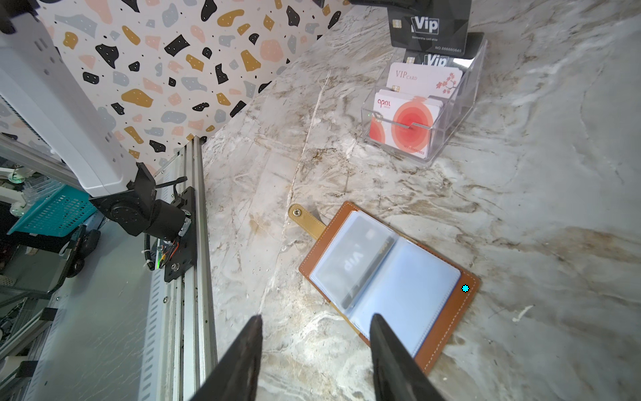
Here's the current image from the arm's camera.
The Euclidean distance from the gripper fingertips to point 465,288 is 16.5 cm.
